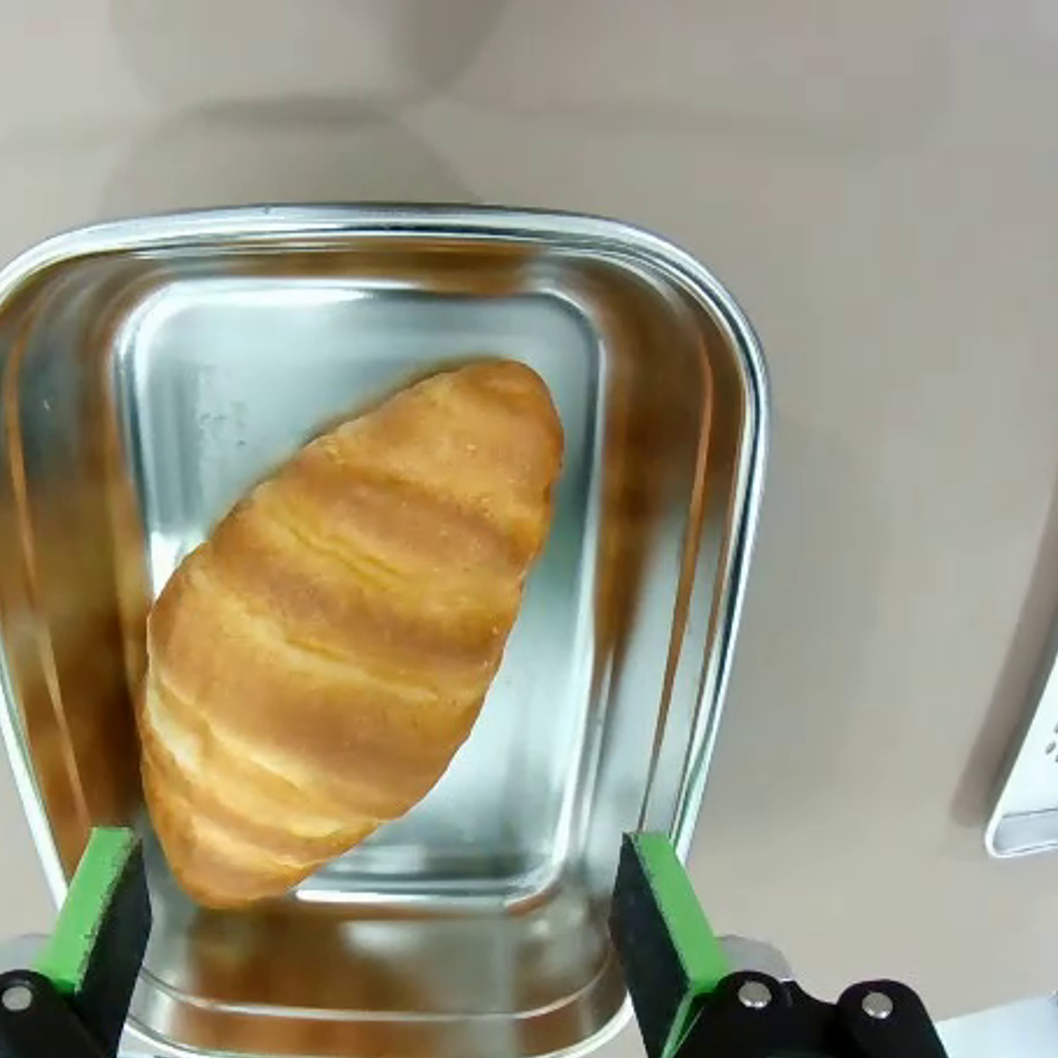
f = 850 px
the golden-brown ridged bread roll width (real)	0.058 metres
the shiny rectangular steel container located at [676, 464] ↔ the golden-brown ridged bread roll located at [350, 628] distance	0.062 metres
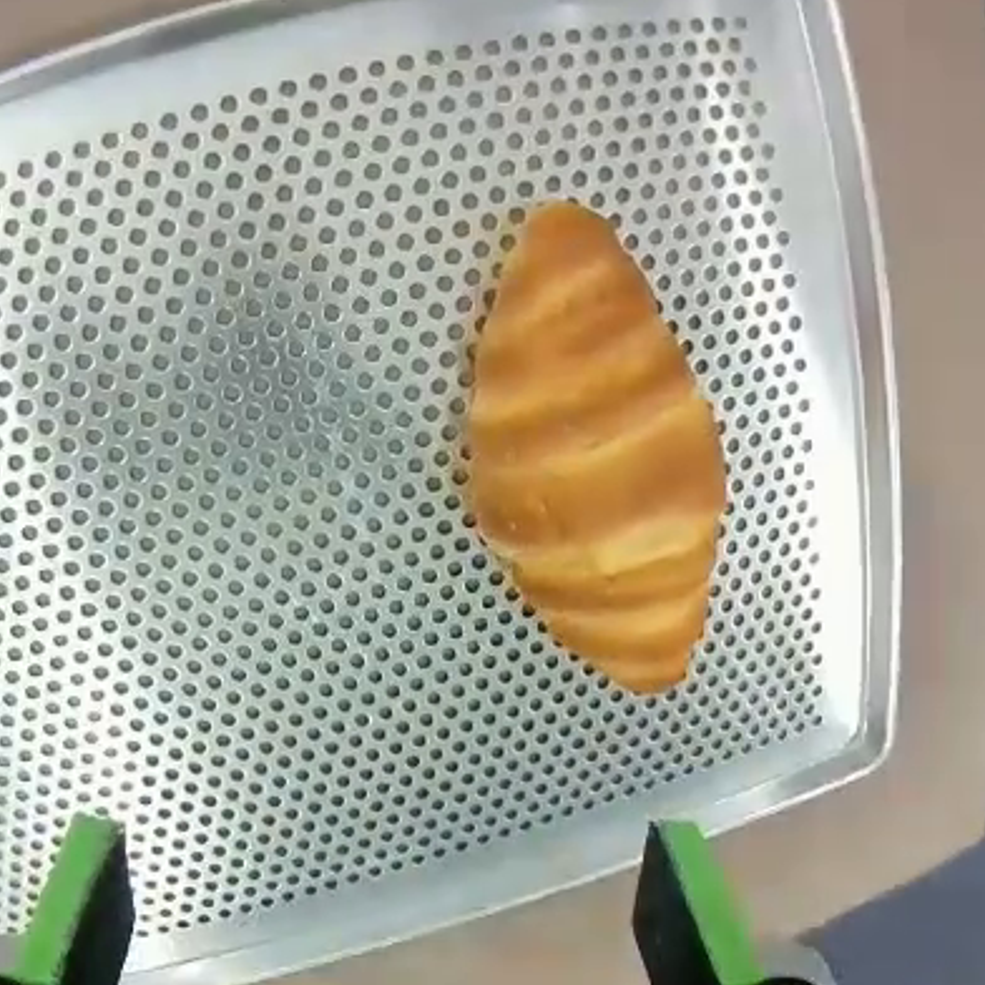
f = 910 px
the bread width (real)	0.069 metres
